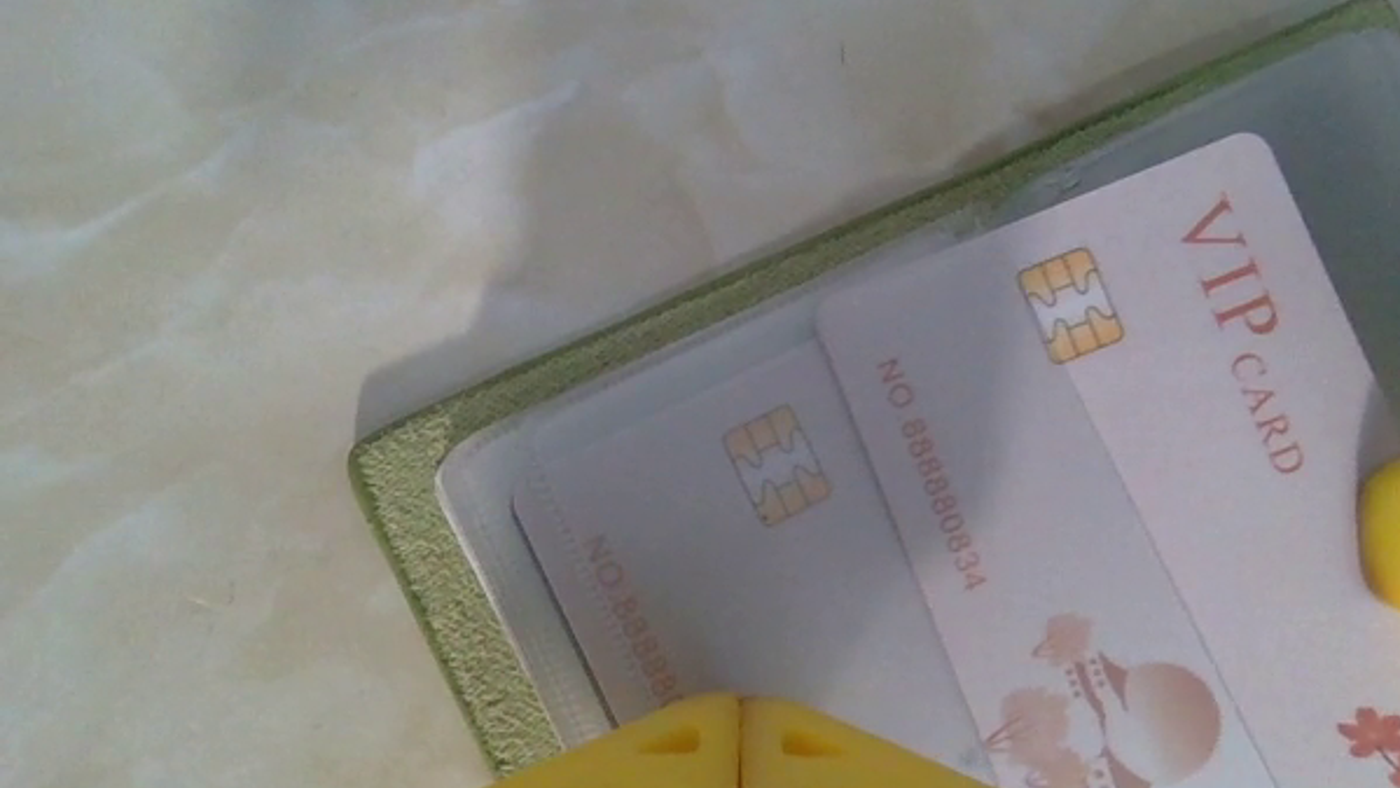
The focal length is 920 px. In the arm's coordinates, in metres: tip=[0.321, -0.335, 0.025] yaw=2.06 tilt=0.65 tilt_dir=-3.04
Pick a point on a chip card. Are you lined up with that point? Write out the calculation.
Chip card: pixel (681, 545)
Going straight down, the gripper lands at: (714, 726)
Error right in the picture ≈ -0.006 m
Error up in the picture ≈ 0.020 m
Picture right, in the arm's axes = (cos(yaw), sin(yaw)) = (cos(2.06), sin(2.06)) = (-0.470, 0.883)
Picture up, in the arm's axes = (-sin(yaw), cos(yaw)) = (-0.883, -0.470)
Move = error right × picture right + error up × picture up = -0.006 × (-0.470, 0.883) + 0.020 × (-0.883, -0.470) = (-0.015, -0.015) m
Goal = tip + move = (0.321, -0.335) + (-0.015, -0.015) = (0.306, -0.350) m
Distance to move = √((-0.015)² + (-0.015)²) = 0.021 m
Lined up (within 0.02 m)? 0.021 ≥ 0.02, so no
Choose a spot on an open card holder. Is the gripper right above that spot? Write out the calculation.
Open card holder: pixel (433, 545)
Going straight down, the gripper lands at: (714, 726)
Error right in the picture ≈ -0.031 m
Error up in the picture ≈ 0.020 m
Picture right, in the arm's axes = (cos(yaw), sin(yaw)) = (cos(2.06), sin(2.06)) = (-0.470, 0.883)
Picture up, in the arm's axes = (-sin(yaw), cos(yaw)) = (-0.883, -0.470)
Move = error right × picture right + error up × picture up = -0.031 × (-0.470, 0.883) + 0.020 × (-0.883, -0.470) = (-0.003, -0.037) m
Goal = tip + move = (0.321, -0.335) + (-0.003, -0.037) = (0.318, -0.372) m
Distance to move = √((-0.003)² + (-0.037)²) = 0.037 m
Lined up (within 0.02 m)? 0.037 ≥ 0.02, so no
